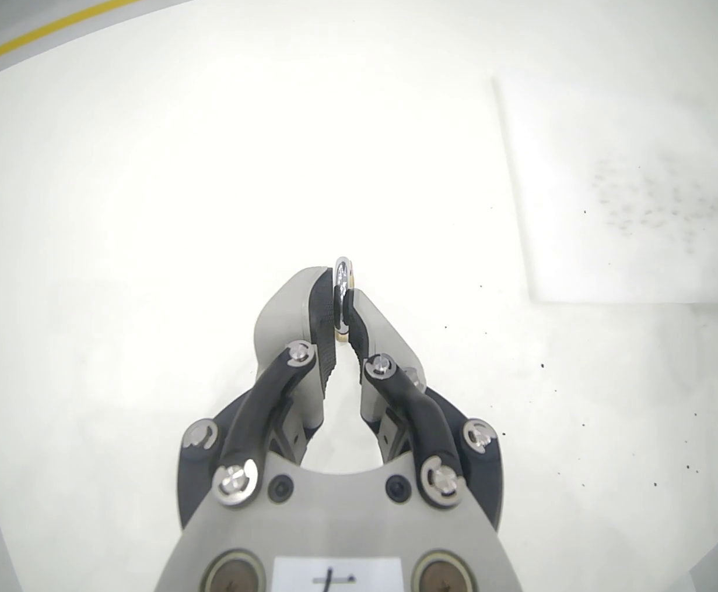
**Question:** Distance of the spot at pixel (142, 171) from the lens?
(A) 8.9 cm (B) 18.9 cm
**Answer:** B

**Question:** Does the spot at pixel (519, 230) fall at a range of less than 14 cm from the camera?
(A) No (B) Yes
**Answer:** A

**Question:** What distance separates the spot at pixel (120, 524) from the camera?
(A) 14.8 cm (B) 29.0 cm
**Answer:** A

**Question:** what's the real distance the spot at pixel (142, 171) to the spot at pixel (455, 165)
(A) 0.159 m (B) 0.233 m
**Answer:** B

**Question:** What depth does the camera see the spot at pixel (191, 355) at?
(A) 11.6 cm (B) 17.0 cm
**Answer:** B

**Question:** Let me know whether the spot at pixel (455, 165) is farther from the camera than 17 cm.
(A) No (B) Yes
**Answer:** B

